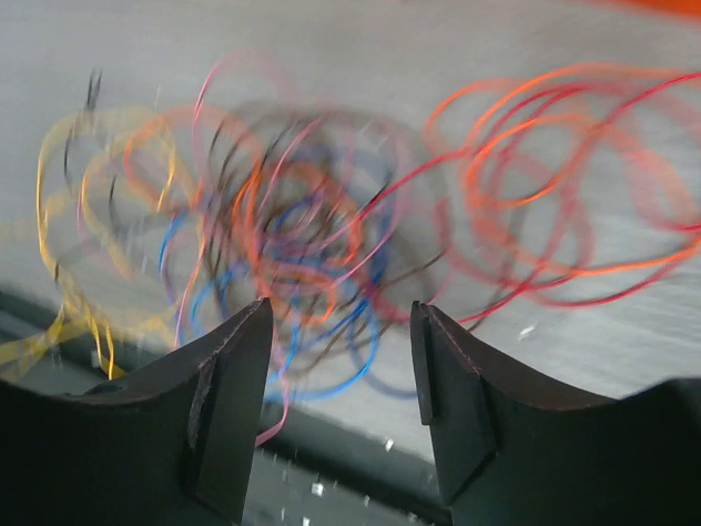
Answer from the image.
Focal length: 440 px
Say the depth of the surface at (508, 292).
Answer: 24.8 centimeters.
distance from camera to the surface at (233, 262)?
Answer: 29.1 centimeters.
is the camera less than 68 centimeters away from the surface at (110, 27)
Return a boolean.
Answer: True
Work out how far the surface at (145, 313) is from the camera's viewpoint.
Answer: 31.7 centimeters.
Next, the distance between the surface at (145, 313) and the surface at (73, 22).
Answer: 21.6 centimeters.
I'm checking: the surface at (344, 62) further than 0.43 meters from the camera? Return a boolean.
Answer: False
